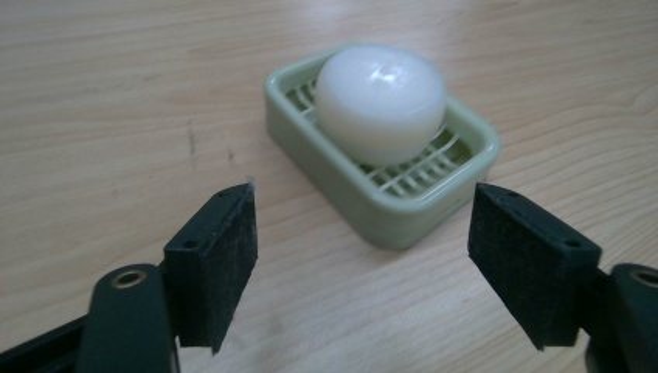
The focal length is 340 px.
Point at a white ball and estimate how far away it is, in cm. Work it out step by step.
Location: (380, 89)
Opposite edges: (315, 91), (441, 119)
Size in pixels = sqrt((441 - 315)^2 + (119 - 91)^2) = 129 px
Real size: about 6.2 cm
Distance from the camera = focal length * real size / size in pixels = 340 * 6.2 / 129 = 16.3 cm
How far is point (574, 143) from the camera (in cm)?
21.8
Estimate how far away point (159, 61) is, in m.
0.248
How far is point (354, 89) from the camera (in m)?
0.155
